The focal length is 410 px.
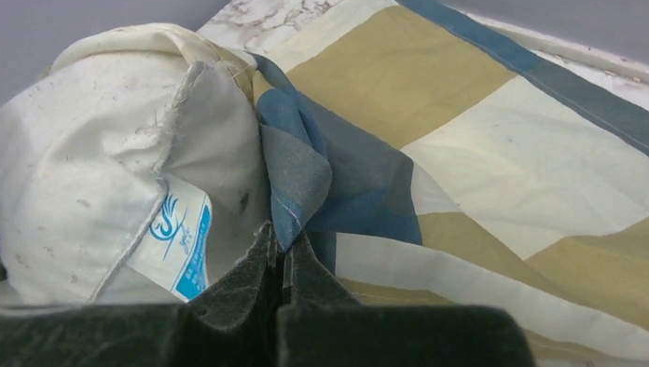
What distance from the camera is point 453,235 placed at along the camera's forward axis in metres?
0.276

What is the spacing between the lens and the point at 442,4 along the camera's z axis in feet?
1.363

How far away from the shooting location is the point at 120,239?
0.145 m

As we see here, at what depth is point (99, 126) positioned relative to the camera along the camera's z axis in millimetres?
152

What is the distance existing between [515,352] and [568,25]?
1.220ft

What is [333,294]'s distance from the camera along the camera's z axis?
0.272 feet

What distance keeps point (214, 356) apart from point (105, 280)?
126mm

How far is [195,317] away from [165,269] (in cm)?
11.2

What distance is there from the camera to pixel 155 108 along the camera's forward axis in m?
0.150

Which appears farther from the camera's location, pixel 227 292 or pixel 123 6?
pixel 123 6

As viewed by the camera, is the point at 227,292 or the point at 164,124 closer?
the point at 227,292

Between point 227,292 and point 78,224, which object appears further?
point 78,224

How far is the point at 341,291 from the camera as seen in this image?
0.086m

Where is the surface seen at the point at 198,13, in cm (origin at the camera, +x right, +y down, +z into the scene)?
(-21.3, -28.6, 66.4)

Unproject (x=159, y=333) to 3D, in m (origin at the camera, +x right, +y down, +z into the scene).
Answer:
(-0.013, 0.012, 0.032)

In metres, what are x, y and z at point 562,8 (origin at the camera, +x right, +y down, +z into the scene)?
(0.185, -0.136, 0.322)

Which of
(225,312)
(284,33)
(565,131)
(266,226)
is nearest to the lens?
(225,312)

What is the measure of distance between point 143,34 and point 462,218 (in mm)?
226

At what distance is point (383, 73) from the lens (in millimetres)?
396

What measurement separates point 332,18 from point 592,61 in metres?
0.277

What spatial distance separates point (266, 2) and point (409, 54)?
0.915ft

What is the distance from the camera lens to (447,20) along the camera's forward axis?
40.0 cm

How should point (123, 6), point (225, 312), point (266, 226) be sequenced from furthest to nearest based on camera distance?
point (123, 6) → point (266, 226) → point (225, 312)
